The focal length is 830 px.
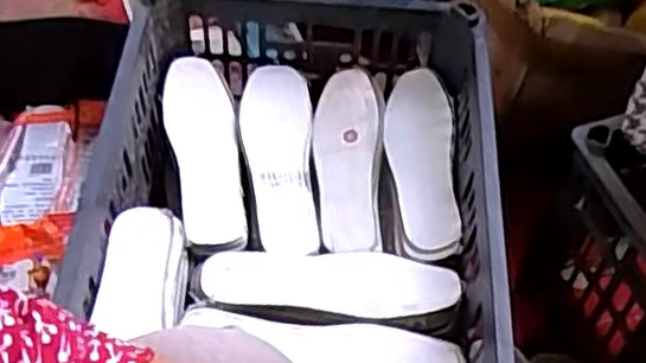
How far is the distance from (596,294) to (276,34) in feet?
1.363

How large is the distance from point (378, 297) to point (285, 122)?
22.6cm

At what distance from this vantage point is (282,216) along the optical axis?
78.7 cm

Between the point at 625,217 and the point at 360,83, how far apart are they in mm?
305

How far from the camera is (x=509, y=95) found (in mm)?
935

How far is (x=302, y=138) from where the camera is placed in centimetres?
84.2

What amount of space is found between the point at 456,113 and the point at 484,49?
69mm

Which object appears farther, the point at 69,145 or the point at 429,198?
the point at 69,145

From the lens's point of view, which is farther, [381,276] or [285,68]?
[285,68]

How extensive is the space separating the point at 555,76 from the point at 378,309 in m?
0.351

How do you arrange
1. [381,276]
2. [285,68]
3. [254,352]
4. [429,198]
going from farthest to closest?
[285,68], [429,198], [381,276], [254,352]

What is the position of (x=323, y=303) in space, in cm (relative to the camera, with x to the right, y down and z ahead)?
(0.0, 10.7, 72.0)

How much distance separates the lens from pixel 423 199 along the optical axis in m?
0.815

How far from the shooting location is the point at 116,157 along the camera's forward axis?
2.442 ft

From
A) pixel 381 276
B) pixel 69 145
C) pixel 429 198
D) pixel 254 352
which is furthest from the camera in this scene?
pixel 69 145

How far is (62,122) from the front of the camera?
103.8 centimetres

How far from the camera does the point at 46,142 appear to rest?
1.016 meters

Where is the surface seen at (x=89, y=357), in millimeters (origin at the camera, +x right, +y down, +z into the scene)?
(-88, 66, 305)

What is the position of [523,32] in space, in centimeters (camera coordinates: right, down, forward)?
(20.7, -15.3, 87.6)

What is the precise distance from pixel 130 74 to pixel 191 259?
0.613 feet

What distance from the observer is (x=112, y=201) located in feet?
2.395

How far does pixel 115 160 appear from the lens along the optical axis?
741 mm

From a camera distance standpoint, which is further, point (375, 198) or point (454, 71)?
point (454, 71)
